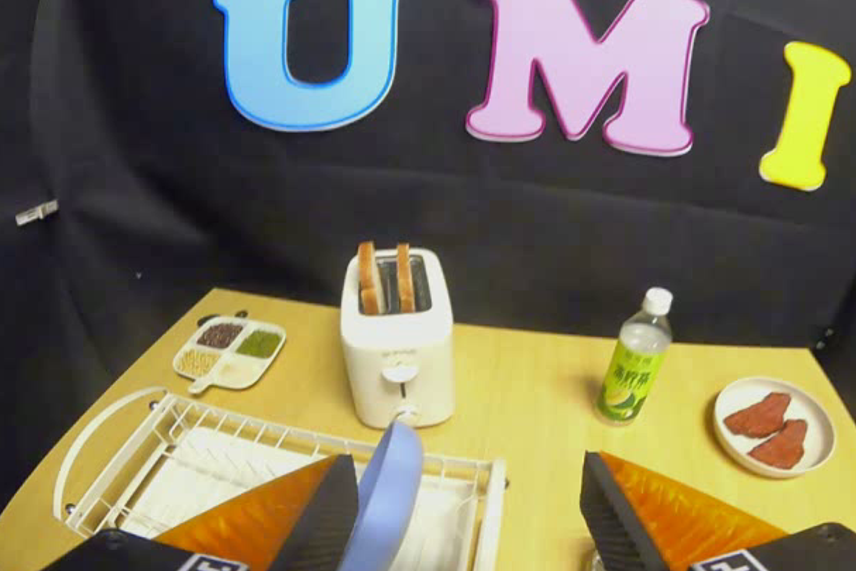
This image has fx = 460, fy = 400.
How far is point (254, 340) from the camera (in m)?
0.640
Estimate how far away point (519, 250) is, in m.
0.771
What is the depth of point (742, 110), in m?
0.628
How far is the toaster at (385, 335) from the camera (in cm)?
48.1
